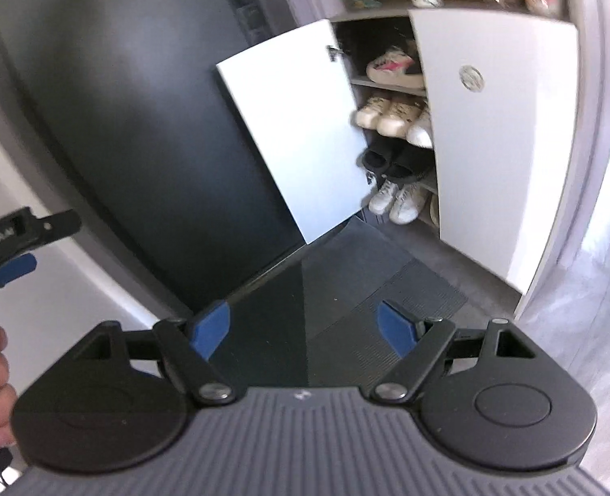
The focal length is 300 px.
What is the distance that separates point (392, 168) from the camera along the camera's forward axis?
1.102m

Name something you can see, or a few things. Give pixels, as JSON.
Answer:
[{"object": "dark floor mat", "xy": [352, 290]}]

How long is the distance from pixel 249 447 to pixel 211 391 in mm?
20

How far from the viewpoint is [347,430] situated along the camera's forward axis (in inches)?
2.00

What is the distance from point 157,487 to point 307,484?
2.5cm

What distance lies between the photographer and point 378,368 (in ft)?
3.285

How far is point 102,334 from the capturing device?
7.7 cm

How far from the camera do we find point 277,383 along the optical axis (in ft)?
3.551

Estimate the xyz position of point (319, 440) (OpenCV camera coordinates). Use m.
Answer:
(0.003, 0.036, 0.048)

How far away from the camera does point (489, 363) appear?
66 millimetres

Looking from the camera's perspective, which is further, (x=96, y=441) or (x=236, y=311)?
(x=236, y=311)

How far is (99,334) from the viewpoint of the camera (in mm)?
76

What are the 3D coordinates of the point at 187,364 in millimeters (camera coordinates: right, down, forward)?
(-31, 31, 71)

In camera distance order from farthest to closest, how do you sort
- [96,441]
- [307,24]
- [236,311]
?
[236,311] > [307,24] > [96,441]

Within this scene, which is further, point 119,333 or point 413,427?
point 119,333

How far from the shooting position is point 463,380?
0.061 metres

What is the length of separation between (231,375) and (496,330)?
1260 mm
